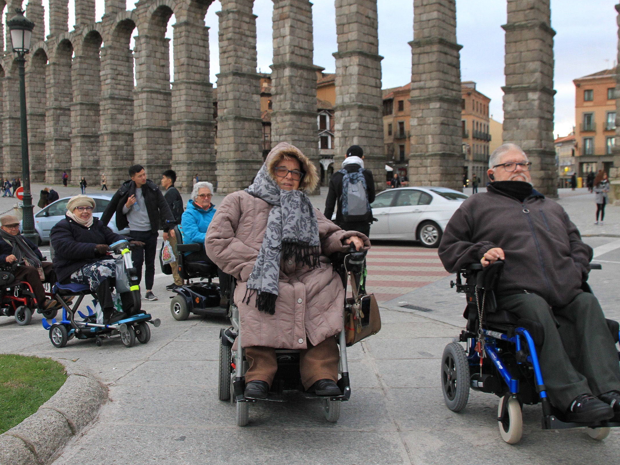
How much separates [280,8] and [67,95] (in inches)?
1059

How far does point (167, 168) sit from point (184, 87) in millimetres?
7169

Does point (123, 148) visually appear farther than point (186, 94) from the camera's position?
Yes

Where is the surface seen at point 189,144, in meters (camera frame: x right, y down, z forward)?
(-7.27, -5.33, 37.70)

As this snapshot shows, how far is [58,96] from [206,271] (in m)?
48.5

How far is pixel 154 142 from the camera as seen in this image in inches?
1595

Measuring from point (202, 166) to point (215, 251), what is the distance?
35.2 meters

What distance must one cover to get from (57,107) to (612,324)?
53.1 m

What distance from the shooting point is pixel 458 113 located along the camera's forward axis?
90.2 feet

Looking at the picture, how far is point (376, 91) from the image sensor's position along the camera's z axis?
1142 inches

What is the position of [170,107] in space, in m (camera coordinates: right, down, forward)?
(-9.20, -8.19, 41.15)

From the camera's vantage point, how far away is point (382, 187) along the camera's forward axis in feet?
96.5

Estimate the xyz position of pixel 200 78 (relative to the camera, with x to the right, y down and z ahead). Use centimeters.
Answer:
(-666, -938, 3815)

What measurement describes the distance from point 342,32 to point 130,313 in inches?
985

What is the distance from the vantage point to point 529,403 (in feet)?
10.7

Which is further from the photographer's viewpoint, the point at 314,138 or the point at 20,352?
the point at 314,138

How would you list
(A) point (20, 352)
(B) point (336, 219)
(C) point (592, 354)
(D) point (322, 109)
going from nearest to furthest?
1. (C) point (592, 354)
2. (A) point (20, 352)
3. (B) point (336, 219)
4. (D) point (322, 109)

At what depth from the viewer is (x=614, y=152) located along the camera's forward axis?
76.7 feet

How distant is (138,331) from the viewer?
577cm

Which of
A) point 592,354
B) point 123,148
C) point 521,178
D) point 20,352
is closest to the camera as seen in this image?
point 592,354

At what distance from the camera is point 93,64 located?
47.2 m

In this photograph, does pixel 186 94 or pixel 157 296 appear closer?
pixel 157 296

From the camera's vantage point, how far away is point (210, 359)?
16.7 feet
